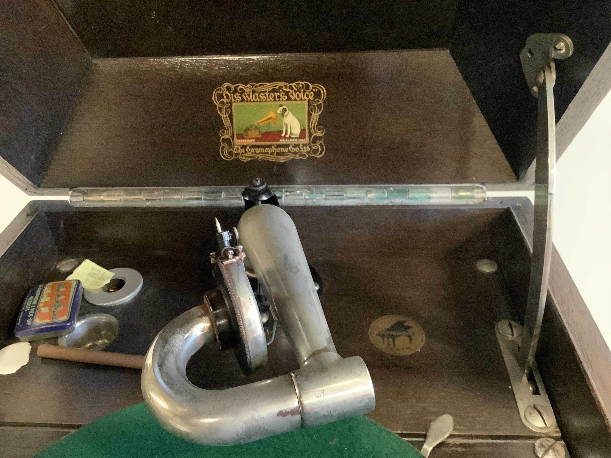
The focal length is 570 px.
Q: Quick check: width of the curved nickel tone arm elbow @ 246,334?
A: Around 0.127 m across.
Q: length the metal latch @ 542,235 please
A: Looks like 0.229 m.
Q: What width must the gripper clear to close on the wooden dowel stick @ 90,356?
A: Just about 0.008 m.
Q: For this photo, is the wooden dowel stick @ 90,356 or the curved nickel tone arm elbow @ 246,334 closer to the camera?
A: Pretty sure it's the curved nickel tone arm elbow.
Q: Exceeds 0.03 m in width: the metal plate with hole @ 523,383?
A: nope
